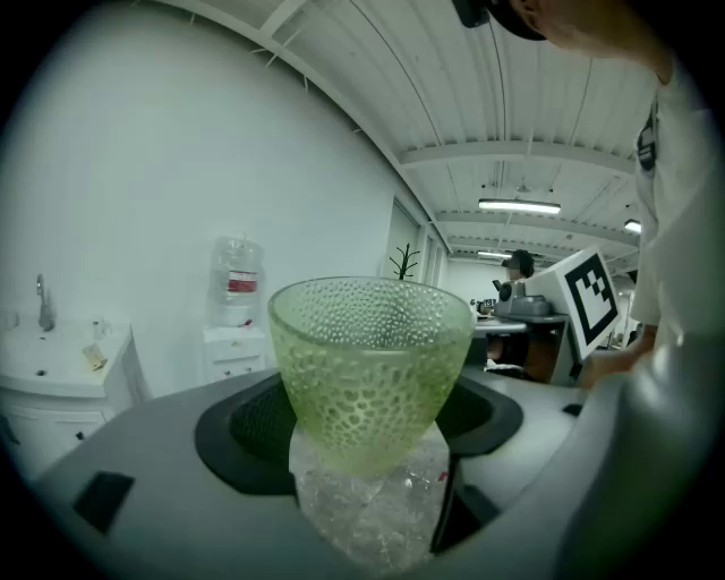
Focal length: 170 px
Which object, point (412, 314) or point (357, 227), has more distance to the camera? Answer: Point (357, 227)
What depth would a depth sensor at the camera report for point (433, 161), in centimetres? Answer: 159.1 centimetres
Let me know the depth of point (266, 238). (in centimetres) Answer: 98.3 centimetres
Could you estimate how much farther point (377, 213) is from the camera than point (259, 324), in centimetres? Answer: 89.3 centimetres
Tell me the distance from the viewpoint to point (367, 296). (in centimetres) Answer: 11.6 centimetres
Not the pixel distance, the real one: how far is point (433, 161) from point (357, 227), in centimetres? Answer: 118.1 centimetres
